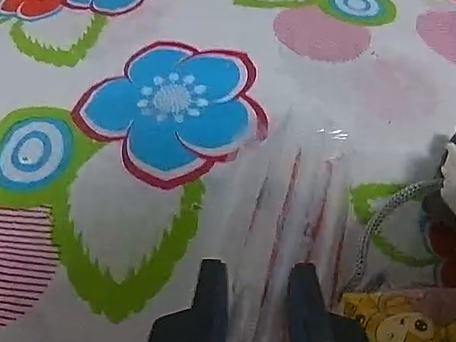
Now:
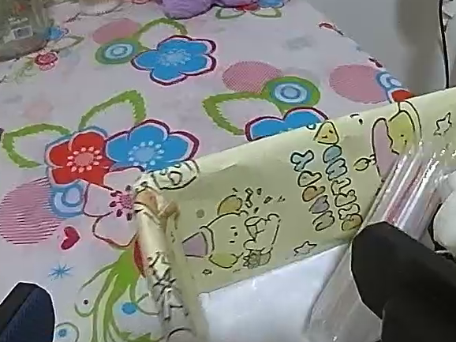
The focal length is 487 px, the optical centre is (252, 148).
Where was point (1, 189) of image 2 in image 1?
[407, 9]
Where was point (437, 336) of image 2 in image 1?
on the gripper
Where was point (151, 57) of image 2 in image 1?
out of view
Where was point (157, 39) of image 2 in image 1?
out of view
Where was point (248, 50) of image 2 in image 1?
out of view
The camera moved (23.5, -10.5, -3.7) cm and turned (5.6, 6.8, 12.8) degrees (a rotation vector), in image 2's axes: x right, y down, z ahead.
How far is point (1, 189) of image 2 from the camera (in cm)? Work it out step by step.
In image 1: (407, 9)
Lens distortion: too large to triangulate
Estimated depth: about 33.6 cm
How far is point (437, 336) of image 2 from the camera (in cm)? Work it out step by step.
In image 1: it moves with the camera, so can't triangulate
Estimated depth: about 6.5 cm
